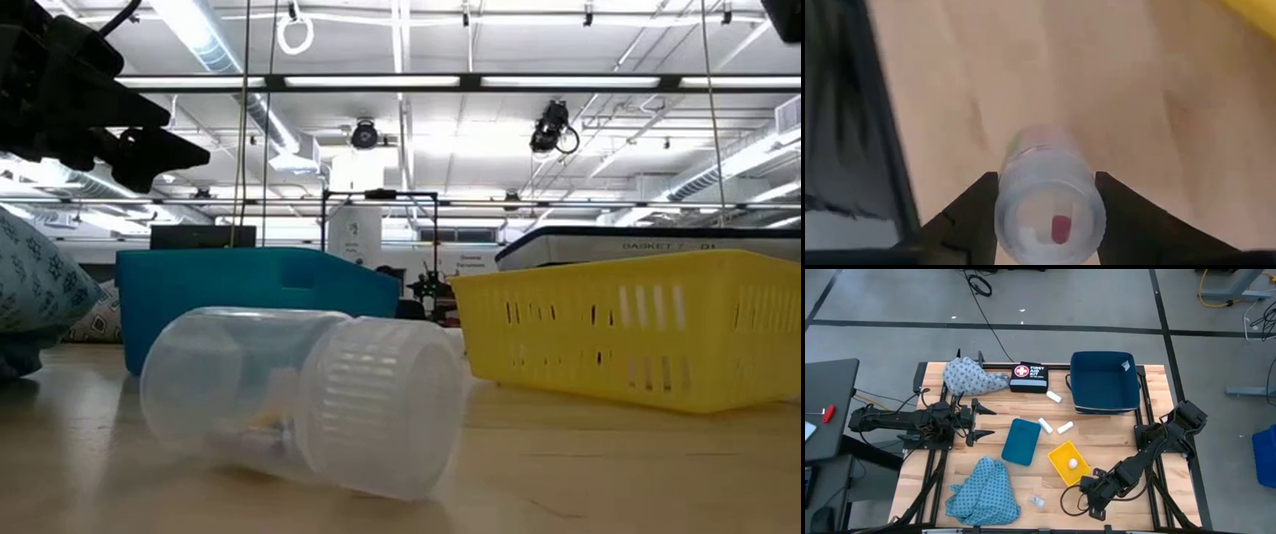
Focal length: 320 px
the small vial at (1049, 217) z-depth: 3 in
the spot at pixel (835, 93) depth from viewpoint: 16 in
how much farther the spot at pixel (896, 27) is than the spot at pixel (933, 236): 5 in
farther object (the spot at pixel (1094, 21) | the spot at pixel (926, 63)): the spot at pixel (926, 63)
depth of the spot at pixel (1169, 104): 6 in
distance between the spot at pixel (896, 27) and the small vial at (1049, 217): 6 in
